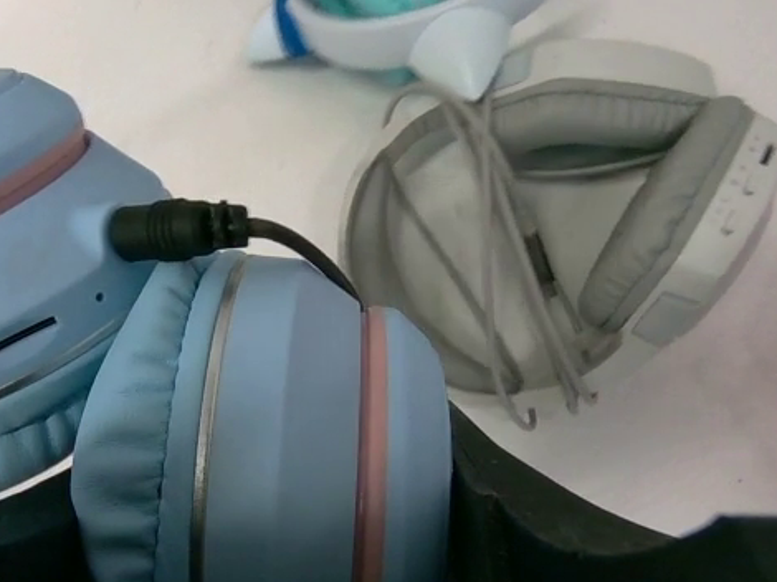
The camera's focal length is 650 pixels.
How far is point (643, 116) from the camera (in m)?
0.293
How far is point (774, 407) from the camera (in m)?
0.336
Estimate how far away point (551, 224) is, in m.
0.362
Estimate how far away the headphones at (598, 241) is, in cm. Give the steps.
Physical size ≈ 16.2 cm
Opposite edges: (436, 106), (695, 323)
Size in pixels = √((695 − 436)² + (323 − 106)²) = 338 px
Distance from the camera = focal length × physical size / size in pixels = 650 × 16.2 / 338 = 31.2 cm
